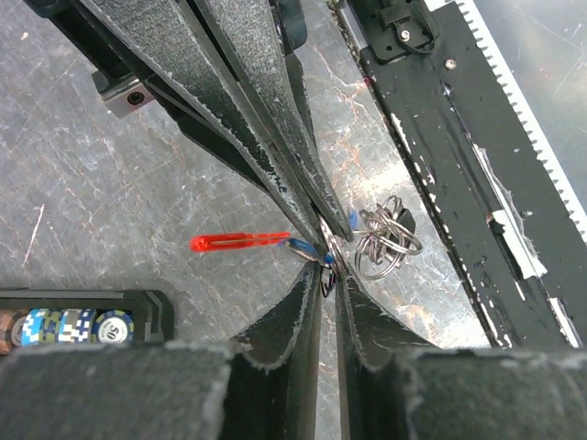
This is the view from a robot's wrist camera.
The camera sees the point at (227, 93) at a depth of 9.9cm.
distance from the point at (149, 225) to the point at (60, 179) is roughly 11.6cm
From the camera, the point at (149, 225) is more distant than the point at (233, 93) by 32.8cm.
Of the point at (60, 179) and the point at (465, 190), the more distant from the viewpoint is the point at (60, 179).
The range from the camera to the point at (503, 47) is 38.4cm.
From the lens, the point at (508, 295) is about 35.6cm away.
